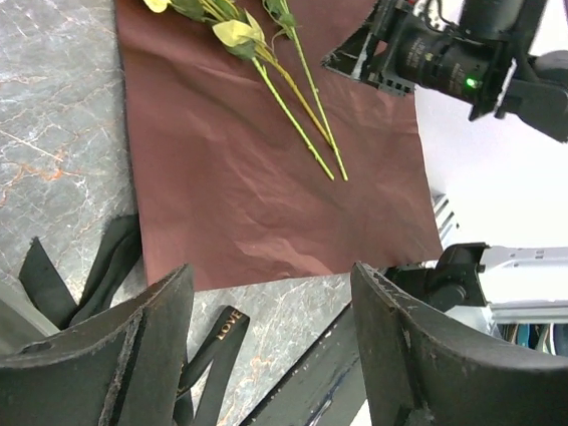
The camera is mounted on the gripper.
the point at (x=158, y=399) distance from viewpoint (cm):
10.3
the point at (x=320, y=131) behind the point at (x=246, y=377) (depth) (cm):
17.4
the point at (x=38, y=283) depth (cm):
30.4
spatial distance the point at (x=158, y=399) to the point at (x=564, y=56) (cm):
44.3
